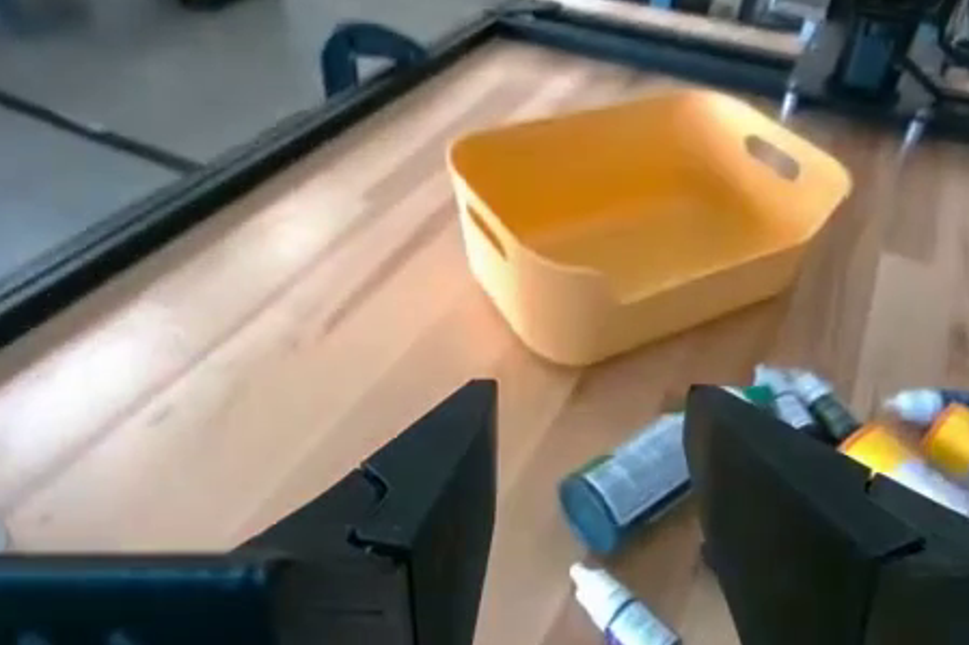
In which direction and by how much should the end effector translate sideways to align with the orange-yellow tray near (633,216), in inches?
right 2.1

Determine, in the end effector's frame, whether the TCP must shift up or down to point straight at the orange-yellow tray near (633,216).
down

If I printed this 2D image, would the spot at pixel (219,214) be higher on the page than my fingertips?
yes

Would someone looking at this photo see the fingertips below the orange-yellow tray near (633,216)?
yes

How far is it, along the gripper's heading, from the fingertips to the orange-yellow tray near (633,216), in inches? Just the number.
15.3

